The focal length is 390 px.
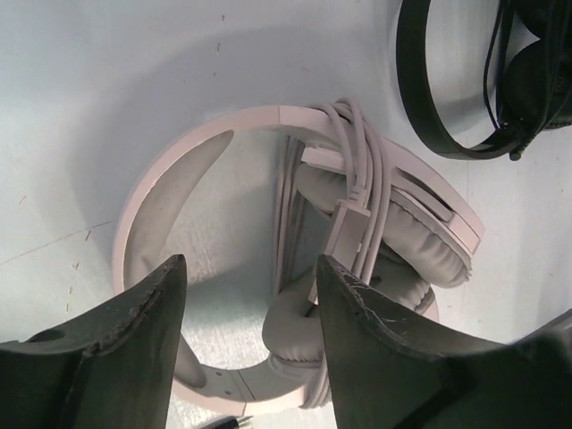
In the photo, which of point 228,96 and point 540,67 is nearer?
point 228,96

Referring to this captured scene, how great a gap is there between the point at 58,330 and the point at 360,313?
0.065 m

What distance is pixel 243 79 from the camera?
0.224 m

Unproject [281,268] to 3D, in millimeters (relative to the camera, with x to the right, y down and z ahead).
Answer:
(-4, 39, 275)

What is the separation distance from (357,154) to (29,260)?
0.593ft

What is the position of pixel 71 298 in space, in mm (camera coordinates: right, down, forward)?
(-125, 49, 214)

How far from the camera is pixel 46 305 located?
8.21 inches

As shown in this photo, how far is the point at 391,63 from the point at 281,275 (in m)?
0.167

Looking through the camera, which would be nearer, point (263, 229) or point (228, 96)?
point (228, 96)

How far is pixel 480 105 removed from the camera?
0.327 meters

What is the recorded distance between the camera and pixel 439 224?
0.637ft

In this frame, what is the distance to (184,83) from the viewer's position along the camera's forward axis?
0.683ft

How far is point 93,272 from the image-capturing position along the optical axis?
21.6cm

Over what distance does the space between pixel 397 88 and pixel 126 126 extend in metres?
0.188

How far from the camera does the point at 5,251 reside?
7.48 inches

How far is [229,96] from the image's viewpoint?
0.730 ft
